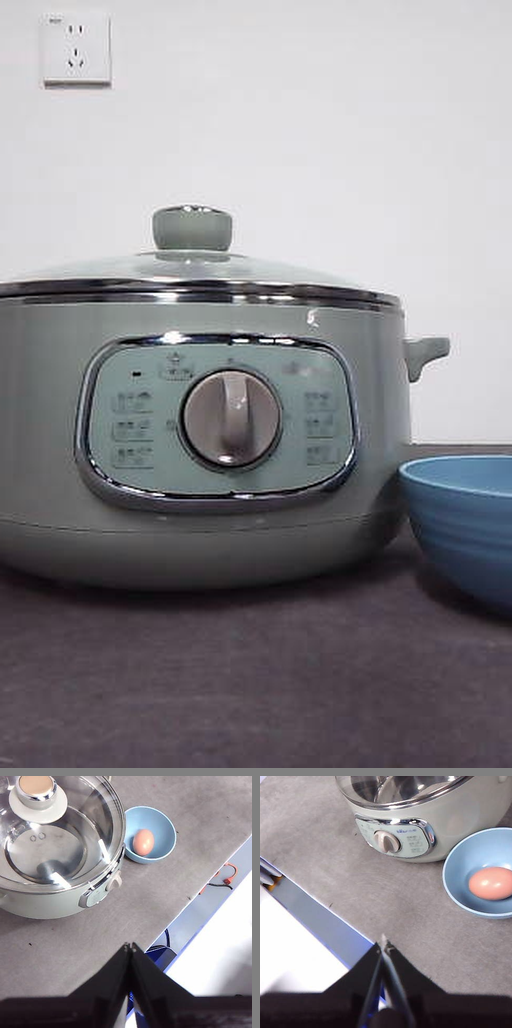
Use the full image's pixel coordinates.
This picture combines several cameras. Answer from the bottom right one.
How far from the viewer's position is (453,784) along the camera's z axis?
254 millimetres

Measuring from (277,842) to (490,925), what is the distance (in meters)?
0.502

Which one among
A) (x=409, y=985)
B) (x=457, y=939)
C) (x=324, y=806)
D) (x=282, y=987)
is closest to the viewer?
(x=409, y=985)

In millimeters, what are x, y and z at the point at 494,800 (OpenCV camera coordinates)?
(135, -127, 297)

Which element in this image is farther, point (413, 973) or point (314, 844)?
point (314, 844)

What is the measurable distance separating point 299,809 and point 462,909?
480 mm

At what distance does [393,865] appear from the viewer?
1.350 ft

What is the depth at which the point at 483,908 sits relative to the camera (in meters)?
0.313

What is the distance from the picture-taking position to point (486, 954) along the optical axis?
298 millimetres

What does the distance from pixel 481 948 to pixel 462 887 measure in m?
0.083

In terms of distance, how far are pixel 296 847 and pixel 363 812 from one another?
28.0cm

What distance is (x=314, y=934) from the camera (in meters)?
0.421

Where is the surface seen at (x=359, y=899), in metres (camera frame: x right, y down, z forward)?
(-0.045, -0.004, 0.407)

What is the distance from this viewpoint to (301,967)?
0.394 metres

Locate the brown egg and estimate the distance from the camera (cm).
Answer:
(494, 883), 29.6 cm

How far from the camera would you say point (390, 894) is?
389 millimetres

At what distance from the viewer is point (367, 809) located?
11.86 inches

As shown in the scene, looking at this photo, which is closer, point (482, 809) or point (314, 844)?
point (482, 809)
